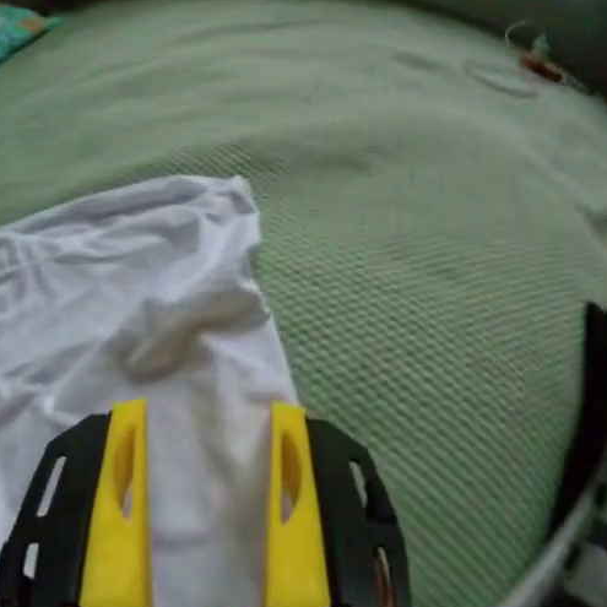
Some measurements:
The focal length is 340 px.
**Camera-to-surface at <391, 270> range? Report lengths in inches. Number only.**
9.6

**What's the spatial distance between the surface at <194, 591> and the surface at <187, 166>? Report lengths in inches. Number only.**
12.6

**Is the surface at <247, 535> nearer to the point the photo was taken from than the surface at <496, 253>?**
yes

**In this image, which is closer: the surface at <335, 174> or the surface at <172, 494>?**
surface at <172, 494>

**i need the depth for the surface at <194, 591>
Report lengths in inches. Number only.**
4.9

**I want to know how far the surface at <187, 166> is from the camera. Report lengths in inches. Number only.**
11.4

